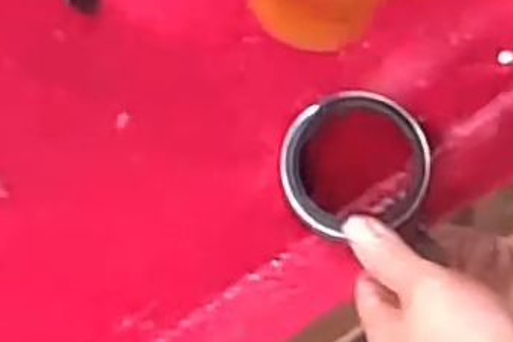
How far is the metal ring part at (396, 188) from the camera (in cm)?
43.2
